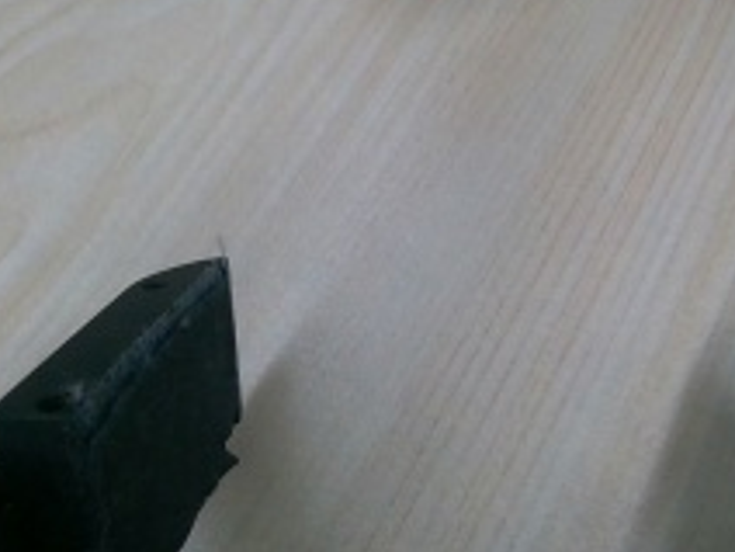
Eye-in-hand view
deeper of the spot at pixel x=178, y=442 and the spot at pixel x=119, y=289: The spot at pixel x=119, y=289.
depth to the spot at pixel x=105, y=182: 129 mm.
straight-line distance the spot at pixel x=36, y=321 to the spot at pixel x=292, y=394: 41 mm.
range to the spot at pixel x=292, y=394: 111 mm.
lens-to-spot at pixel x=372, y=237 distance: 121 mm.
